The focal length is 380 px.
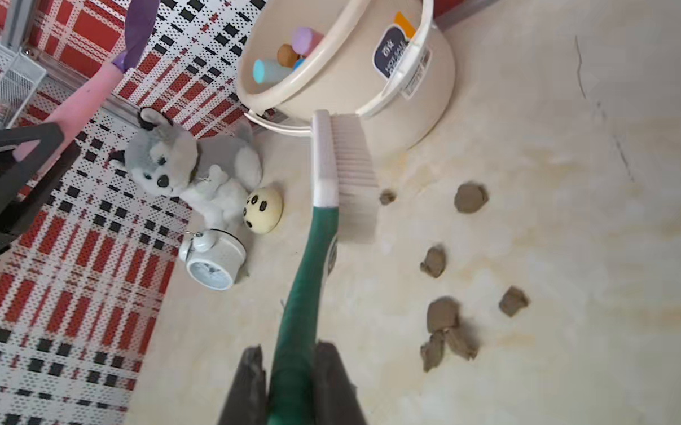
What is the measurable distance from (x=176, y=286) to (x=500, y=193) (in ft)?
2.04

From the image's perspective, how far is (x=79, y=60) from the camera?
666 mm

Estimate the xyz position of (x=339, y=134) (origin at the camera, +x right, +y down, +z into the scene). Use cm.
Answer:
(-0.1, -3.8, 19.5)

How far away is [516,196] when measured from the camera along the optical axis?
0.35 m

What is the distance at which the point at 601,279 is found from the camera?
0.966ft

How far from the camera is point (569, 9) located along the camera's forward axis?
1.255 feet

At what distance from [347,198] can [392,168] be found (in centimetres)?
31.2

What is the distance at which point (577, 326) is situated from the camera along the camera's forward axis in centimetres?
29.4

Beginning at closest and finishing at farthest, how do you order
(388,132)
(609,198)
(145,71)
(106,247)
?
(609,198), (388,132), (145,71), (106,247)

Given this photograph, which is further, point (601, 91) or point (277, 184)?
point (277, 184)

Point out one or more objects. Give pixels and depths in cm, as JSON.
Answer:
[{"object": "brush", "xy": [350, 169], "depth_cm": 17.1}]

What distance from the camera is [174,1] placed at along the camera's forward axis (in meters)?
0.55

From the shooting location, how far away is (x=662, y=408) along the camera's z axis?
10.09 inches

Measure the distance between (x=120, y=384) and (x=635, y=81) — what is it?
2.901ft

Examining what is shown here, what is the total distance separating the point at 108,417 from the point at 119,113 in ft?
1.89

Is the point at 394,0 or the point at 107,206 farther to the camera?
the point at 107,206

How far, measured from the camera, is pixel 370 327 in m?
0.40

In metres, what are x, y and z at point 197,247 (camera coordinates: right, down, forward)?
(-0.208, 0.047, 0.536)
